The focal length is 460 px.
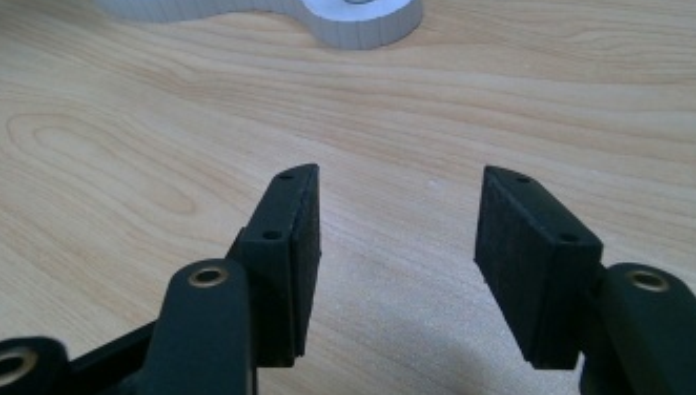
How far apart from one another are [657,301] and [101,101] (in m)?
0.233

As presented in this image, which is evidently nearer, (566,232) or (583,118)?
(566,232)

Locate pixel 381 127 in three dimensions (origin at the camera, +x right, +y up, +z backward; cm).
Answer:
(1.4, 2.8, -18.3)

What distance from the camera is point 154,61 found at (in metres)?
0.235

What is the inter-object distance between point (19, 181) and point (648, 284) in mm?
221

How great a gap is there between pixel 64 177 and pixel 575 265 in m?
0.194

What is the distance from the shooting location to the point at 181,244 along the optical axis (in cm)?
16.0

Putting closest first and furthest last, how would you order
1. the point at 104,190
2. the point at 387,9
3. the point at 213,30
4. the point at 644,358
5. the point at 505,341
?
1. the point at 644,358
2. the point at 505,341
3. the point at 104,190
4. the point at 387,9
5. the point at 213,30

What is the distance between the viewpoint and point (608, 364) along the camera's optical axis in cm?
6.4

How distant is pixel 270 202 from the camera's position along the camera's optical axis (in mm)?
88

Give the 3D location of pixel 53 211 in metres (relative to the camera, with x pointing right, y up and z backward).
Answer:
(-0.113, -0.005, -0.179)

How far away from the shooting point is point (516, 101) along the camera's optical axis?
0.181 metres

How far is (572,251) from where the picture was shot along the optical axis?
0.227 ft

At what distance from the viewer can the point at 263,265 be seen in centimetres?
7.5

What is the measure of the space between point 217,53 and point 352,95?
0.082 m

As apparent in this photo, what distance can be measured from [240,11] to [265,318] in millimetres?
221

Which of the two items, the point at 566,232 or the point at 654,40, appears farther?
the point at 654,40

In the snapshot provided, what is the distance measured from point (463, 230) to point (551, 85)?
0.082m

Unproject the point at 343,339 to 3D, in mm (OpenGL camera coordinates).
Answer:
(-1, -40, -131)

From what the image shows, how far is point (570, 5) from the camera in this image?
21.7 centimetres

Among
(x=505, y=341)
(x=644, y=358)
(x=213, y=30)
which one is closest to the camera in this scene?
(x=644, y=358)

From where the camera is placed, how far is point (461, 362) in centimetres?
12.3

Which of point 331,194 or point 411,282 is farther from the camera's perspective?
point 331,194
